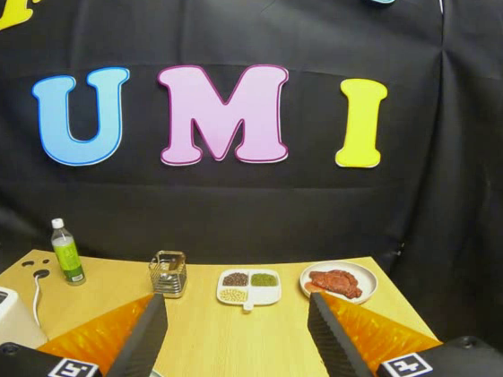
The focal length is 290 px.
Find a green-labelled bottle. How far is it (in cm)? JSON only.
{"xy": [63, 239], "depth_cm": 64.4}
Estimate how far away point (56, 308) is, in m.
0.540
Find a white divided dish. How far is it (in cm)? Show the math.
Position in the image: (262, 295)
Edges: (216, 287), (281, 287)
Size in pixels = 281 - 216 = 65 px
Physical size ≈ 15.9 cm
Distance from the camera = focal length * physical size / size in pixels = 290 * 15.9 / 65 = 70.9 cm
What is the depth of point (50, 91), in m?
0.721
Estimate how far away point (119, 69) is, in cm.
72.5
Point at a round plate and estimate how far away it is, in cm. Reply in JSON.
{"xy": [365, 279], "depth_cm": 68.5}
